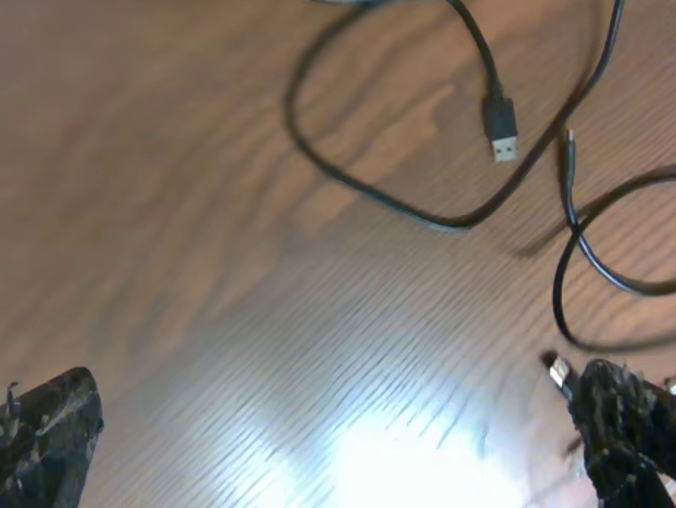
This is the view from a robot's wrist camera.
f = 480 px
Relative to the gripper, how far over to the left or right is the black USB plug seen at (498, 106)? 95 mm right
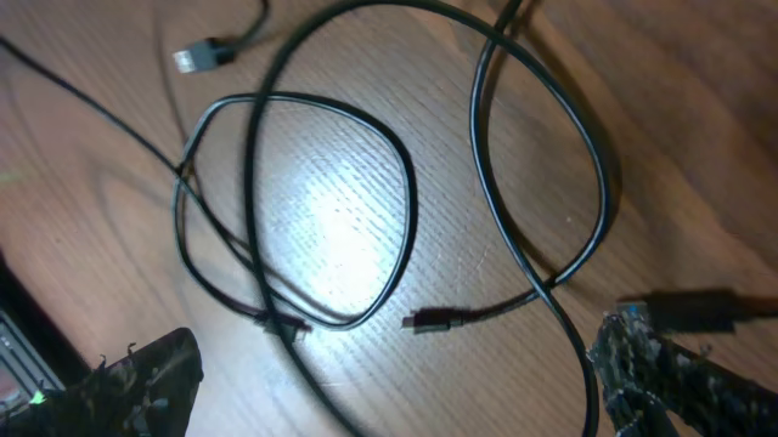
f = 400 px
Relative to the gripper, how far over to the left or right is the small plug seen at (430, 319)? 24 mm right
